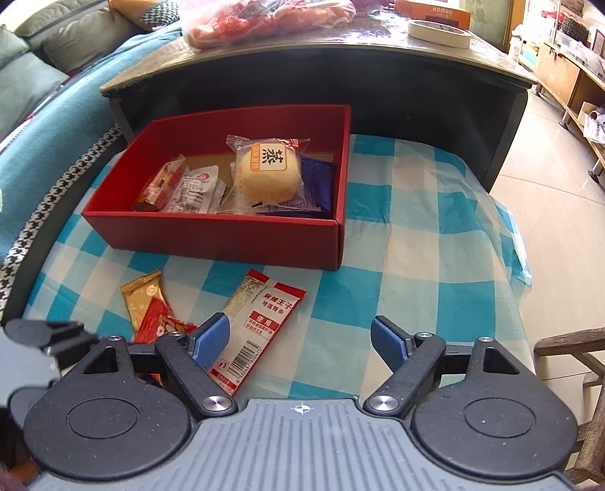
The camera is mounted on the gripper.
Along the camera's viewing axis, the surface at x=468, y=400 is 2.0 in out.
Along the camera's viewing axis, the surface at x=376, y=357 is 8.3 in out.
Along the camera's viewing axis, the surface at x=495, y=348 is 2.9 in out.
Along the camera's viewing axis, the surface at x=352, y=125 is 13.9 in out.
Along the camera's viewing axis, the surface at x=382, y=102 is 12.2 in out.
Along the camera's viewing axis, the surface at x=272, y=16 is 10.2 in out.
